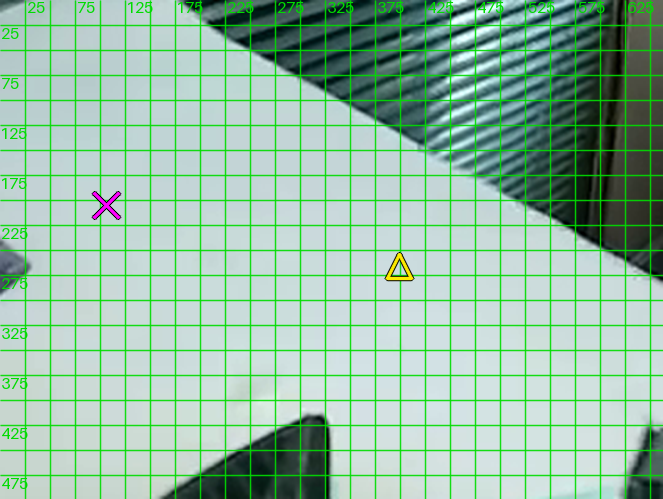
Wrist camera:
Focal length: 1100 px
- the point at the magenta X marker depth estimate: 0.574 m
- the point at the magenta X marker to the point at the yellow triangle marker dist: 0.153 m
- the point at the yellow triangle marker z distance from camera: 0.553 m
